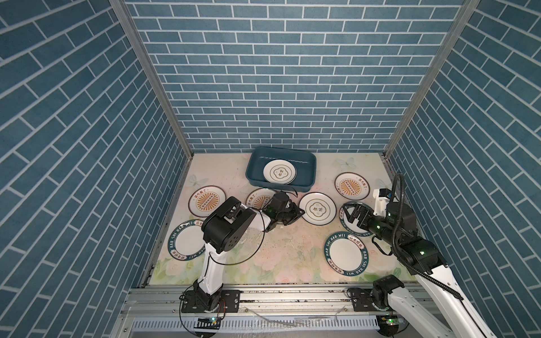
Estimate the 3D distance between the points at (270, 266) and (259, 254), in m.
0.065
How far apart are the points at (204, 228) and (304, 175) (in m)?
0.673
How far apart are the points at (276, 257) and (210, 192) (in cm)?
46.7
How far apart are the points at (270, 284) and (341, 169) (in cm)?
70.2
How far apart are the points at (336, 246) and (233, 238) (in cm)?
51.8
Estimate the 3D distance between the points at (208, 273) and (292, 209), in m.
0.414
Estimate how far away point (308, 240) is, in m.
0.907
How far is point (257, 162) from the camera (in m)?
1.196
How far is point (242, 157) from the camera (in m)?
1.250
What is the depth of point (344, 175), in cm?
113.1
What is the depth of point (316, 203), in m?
1.020
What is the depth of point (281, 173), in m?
1.133
